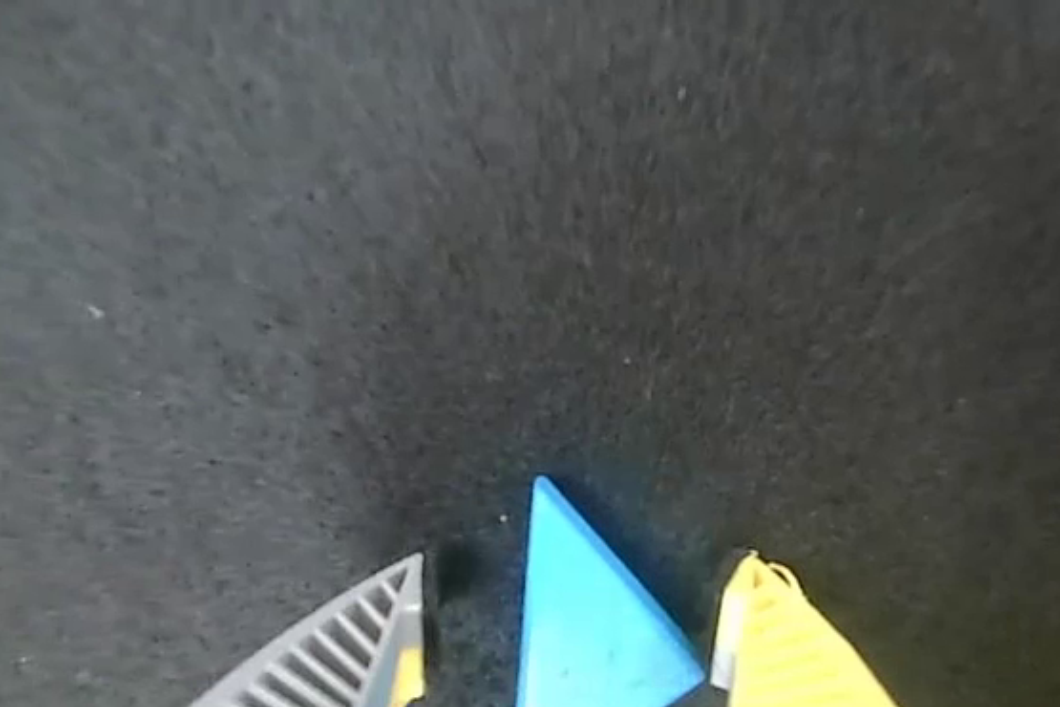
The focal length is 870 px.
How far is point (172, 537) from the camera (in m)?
0.109
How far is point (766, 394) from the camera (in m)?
0.097
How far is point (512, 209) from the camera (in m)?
0.093
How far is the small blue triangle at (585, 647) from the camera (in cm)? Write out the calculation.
Actual span ≈ 2.1 cm
Edges: (522, 643), (691, 656)
Span in pixels = √((691 − 522)² + (656 − 643)²) = 169 px
Distance from the camera = focal length × actual span ÷ span in pixels = 870 × 2.1 ÷ 169 = 10.8 cm
